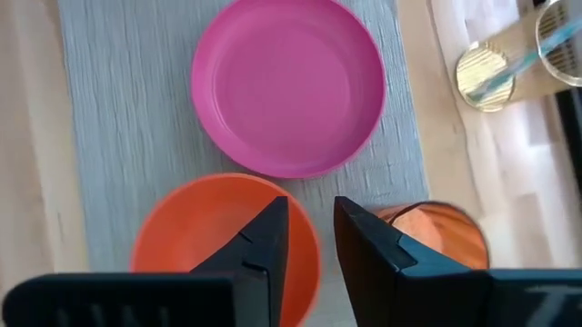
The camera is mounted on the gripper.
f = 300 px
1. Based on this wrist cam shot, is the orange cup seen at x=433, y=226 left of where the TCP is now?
no
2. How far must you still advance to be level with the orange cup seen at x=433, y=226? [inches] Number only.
4.9
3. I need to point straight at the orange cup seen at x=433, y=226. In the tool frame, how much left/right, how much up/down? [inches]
right 4.5, then down 3.3
